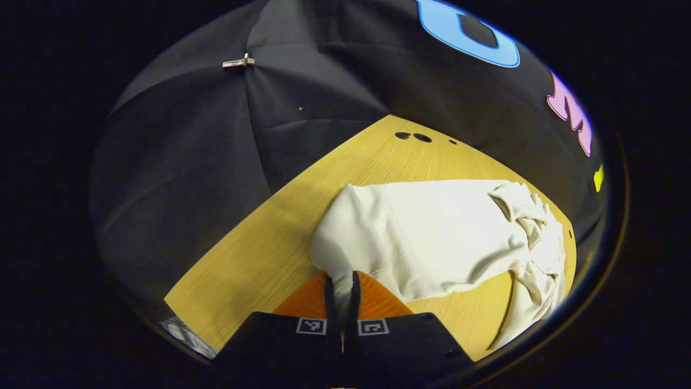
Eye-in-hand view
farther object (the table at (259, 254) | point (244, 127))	Point (244, 127).
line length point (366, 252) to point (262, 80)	567 millimetres.
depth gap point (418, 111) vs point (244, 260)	301 millimetres.
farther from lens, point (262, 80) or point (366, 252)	Point (262, 80).
